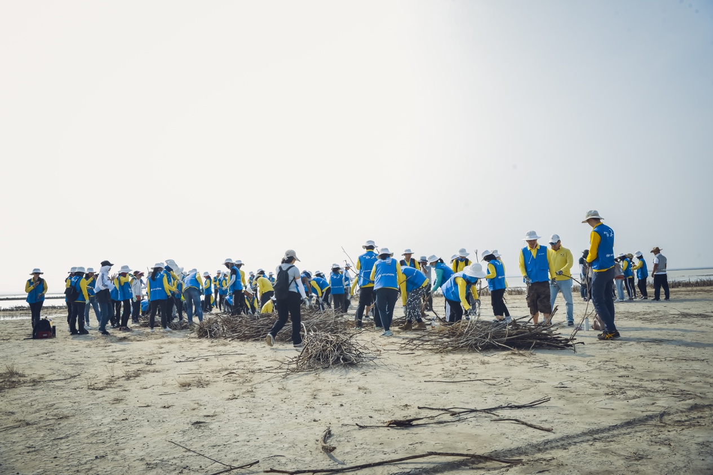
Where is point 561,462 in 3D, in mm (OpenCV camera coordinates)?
(1374, 1510, 2828)

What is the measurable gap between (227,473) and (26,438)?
219 cm

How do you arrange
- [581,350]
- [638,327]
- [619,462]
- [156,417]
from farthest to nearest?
1. [638,327]
2. [581,350]
3. [156,417]
4. [619,462]

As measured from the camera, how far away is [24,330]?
1494cm

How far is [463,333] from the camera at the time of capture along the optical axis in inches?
293

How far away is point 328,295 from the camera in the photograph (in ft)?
60.0

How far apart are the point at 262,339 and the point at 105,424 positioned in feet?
19.2

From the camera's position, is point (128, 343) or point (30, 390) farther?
point (128, 343)

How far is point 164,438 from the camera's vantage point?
3631 mm

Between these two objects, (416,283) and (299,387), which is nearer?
(299,387)

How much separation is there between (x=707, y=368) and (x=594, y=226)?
10.2 ft

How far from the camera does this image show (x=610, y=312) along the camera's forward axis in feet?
25.0

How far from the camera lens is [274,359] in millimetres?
7281

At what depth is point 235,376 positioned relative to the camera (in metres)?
5.97

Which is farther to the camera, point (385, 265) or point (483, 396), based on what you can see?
point (385, 265)

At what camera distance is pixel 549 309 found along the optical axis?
8.98 meters

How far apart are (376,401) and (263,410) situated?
1169 mm

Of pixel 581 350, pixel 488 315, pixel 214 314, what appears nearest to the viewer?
pixel 581 350

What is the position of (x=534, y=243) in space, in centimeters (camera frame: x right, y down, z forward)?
(395, 13, 936)

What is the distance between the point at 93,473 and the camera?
2994mm

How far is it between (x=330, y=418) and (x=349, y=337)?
115 inches

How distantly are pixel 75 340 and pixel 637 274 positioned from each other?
21420mm

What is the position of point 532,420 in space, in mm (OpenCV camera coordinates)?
(1515, 1568, 3617)
